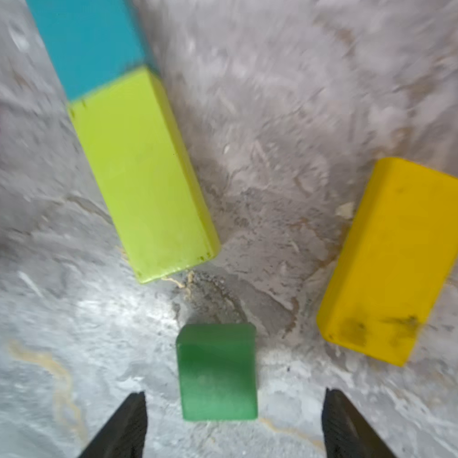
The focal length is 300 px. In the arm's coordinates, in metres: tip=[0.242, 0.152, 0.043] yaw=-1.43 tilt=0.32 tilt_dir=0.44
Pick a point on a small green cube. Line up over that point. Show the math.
Small green cube: pixel (218, 373)
Going straight down, the gripper lands at: (244, 382)
Error right in the image ~ -0.009 m
Error up in the image ~ 0.003 m
Image right, in the arm's axes = (cos(yaw), sin(yaw)) = (cos(-1.43), sin(-1.43)) = (0.140, -0.990)
Image up, in the arm's axes = (-sin(yaw), cos(yaw)) = (0.990, 0.140)
Move = error right * image right + error up * image up = -0.009 * (0.140, -0.990) + 0.003 * (0.990, 0.140) = (0.002, 0.009) m
Goal = tip + move = (0.242, 0.152) + (0.002, 0.009) = (0.244, 0.161) m
Distance to move = sqrt(0.002**2 + 0.009**2) = 0.009 m
Lined up before the move (within 0.02 m)? 0.009 < 0.02, so yes
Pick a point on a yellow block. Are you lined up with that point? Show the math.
Yellow block: pixel (400, 257)
Going straight down, the gripper lands at: (244, 382)
Error right in the image ~ 0.051 m
Error up in the image ~ 0.044 m
Image right, in the arm's axes = (cos(yaw), sin(yaw)) = (cos(-1.43), sin(-1.43)) = (0.140, -0.990)
Image up, in the arm's axes = (-sin(yaw), cos(yaw)) = (0.990, 0.140)
Move = error right * image right + error up * image up = 0.051 * (0.140, -0.990) + 0.044 * (0.990, 0.140) = (0.051, -0.044) m
Goal = tip + move = (0.242, 0.152) + (0.051, -0.044) = (0.293, 0.108) m
Distance to move = sqrt(0.051**2 + (-0.044)**2) = 0.067 m
Lined up (within 0.02 m)? 0.067 >= 0.02, so no
